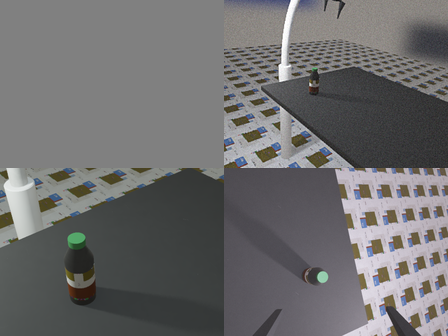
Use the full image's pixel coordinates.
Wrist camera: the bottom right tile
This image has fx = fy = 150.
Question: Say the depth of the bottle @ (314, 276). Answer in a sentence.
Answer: The camera sees the bottle @ (314, 276) at a depth of 41.1cm.

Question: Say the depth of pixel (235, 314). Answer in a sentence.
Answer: The camera sees pixel (235, 314) at a depth of 43.3cm.

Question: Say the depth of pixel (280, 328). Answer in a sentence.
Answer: The camera sees pixel (280, 328) at a depth of 47.5cm.

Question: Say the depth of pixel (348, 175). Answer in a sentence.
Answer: The camera sees pixel (348, 175) at a depth of 164.4cm.

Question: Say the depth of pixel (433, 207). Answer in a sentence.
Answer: The camera sees pixel (433, 207) at a depth of 219.7cm.

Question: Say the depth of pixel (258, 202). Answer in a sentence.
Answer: The camera sees pixel (258, 202) at a depth of 49.2cm.

